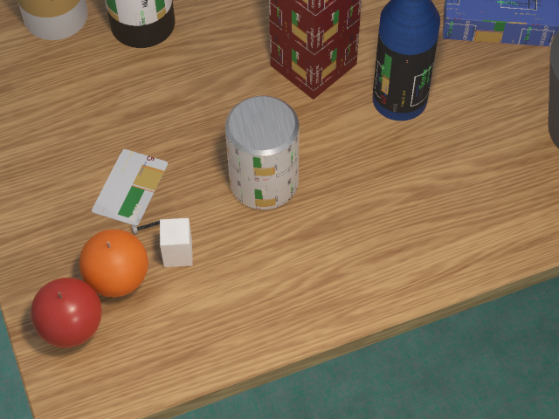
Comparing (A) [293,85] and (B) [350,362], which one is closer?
(A) [293,85]

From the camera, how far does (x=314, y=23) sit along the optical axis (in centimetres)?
121.9

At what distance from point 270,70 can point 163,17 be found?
0.443 ft

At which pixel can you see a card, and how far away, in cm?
[129, 187], 127.3 cm

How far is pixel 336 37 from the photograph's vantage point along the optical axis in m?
1.27

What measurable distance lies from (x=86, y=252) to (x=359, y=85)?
0.38 meters

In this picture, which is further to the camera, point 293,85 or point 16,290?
point 293,85

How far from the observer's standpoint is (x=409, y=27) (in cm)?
119.1

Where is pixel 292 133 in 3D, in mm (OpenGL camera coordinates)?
(13, 75, -1174)

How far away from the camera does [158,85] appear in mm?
1345

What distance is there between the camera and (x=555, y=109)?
1241 millimetres

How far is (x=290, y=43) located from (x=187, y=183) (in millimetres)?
189

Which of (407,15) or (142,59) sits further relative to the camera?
(142,59)

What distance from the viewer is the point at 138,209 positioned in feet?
4.13

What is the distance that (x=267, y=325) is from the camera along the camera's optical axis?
1.19 m

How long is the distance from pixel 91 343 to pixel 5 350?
935 mm

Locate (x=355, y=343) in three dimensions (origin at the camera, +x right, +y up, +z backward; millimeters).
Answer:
(76, -134, -1187)

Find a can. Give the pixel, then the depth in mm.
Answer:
(263,152), 1165 mm

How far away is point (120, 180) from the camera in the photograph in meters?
1.28
